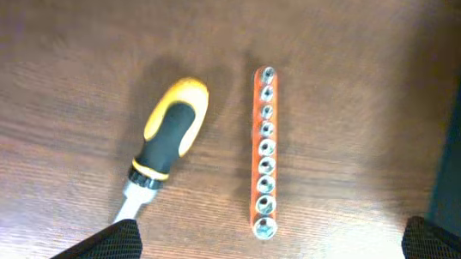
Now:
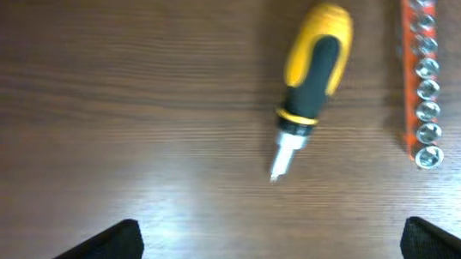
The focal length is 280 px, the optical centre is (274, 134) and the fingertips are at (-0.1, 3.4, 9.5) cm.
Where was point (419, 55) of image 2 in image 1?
[262, 136]
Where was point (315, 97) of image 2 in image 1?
[168, 154]
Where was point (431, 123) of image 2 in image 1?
[268, 196]
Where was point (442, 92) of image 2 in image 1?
[285, 173]
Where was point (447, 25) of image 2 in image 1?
[290, 120]
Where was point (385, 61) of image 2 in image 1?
[240, 137]
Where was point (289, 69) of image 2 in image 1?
[149, 125]
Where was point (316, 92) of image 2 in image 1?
[169, 149]
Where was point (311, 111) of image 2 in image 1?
[163, 166]
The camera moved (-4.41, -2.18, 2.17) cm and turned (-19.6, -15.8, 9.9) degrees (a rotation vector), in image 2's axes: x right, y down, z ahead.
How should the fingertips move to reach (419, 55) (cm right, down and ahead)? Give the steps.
In image 1: (262, 136)
Lens distortion: small
Without the rotation = (262, 136) rotated by (19.6, 15.8, -9.9) degrees = (334, 30)
Shift in x = 334 - 419 = -85 px
Pixels from centre = 334 - 274 = 60 px
Depth = (focal length · move right - pixels from centre · move ahead) / shift = (280 · (-4.41) - 60 · 2.17) / (-85) = (-1234.8 - 130.2) / (-85) = -1365 / (-85) = 16.1 cm
Right of the camera = (x - centre x) · depth / focal length = (419 - 274) · 16.1 / 280 = 8.3 cm
Down from the camera = (y - centre y) · depth / focal length = (55 - 134) · 16.1 / 280 = -4.5 cm
Offset = (right, down, depth) - fingertips = (8.3, -4.5, 16.1) - (-0.1, 3.4, 9.5) = (8.4, -7.9, 6.6) cm
Between the fingers? no
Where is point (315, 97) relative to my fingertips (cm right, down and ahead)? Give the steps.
In image 1: (168, 154)
Lens distortion: small
Without the rotation = (168, 154) rotated by (19.6, 15.8, -9.9) degrees = (245, 69)
Shift in x = 245 - 315 = -70 px
Pixels from centre = 245 - 274 = -29 px
Depth = (focal length · move right - pixels from centre · move ahead) / shift = (280 · (-4.41) - (-29) · 2.17) / (-70) = (-1234.8 - (-62.93)) / (-70) = -1171.87 / (-70) = 16.7 cm
Right of the camera = (x - centre x) · depth / focal length = (315 - 274) · 16.7 / 280 = 2.4 cm
Down from the camera = (y - centre y) · depth / focal length = (97 - 134) · 16.7 / 280 = -2.2 cm
Offset = (right, down, depth) - fingertips = (2.4, -2.2, 16.7) - (-0.1, 3.4, 9.5) = (2.5, -5.6, 7.2) cm
Between the fingers? no
